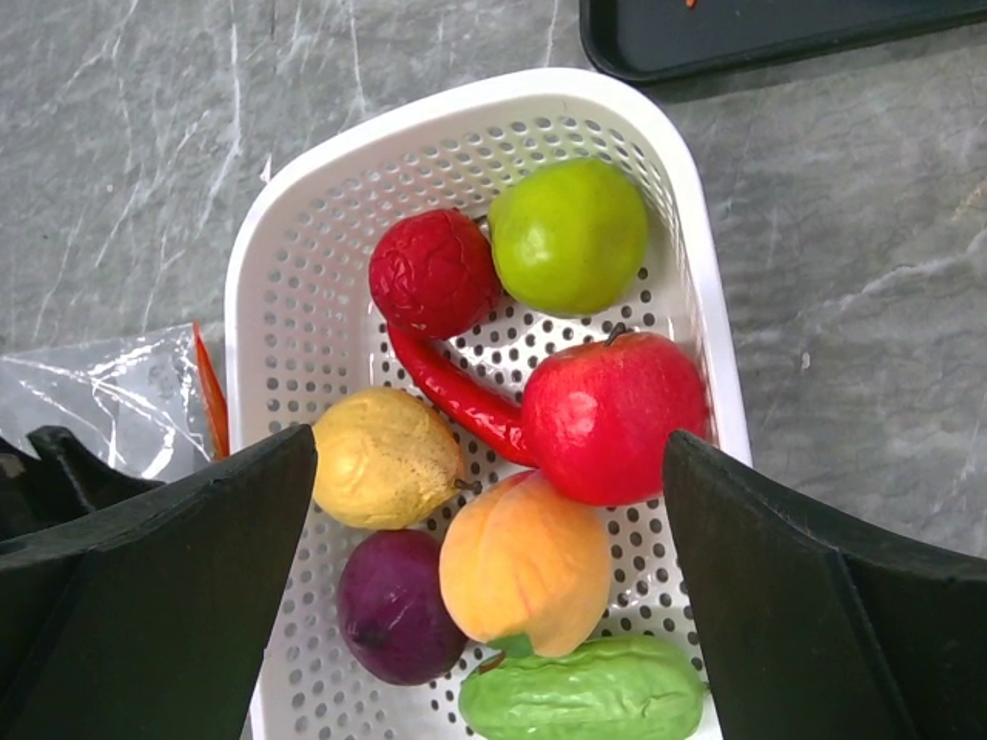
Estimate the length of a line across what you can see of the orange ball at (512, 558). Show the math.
Physical size ≈ 7.6 cm
Edge pixels: (443, 544), (611, 579)
Apparent size = √((611 - 443)² + (579 - 544)²) = 172 px
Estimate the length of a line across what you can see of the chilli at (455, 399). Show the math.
Physical size ≈ 2.3 cm
Edge pixels: (446, 413), (471, 379)
Apparent size = √((471 - 446)² + (413 - 379)²) = 42 px
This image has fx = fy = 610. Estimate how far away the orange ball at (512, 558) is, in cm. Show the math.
Distance from the camera = focal length · physical size / apparent size = 610 · 7.6 / 172 = 27.0 cm
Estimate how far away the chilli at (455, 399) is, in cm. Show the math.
Distance from the camera = focal length · physical size / apparent size = 610 · 2.3 / 42 = 33.4 cm
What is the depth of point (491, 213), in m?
0.30
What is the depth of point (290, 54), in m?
0.42
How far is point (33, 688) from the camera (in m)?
0.07
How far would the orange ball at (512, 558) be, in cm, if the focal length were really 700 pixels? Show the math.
Distance from the camera = focal length · physical size / apparent size = 700 · 7.6 / 172 = 30.9 cm
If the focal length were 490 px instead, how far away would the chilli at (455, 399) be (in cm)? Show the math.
Distance from the camera = focal length · physical size / apparent size = 490 · 2.3 / 42 = 26.8 cm
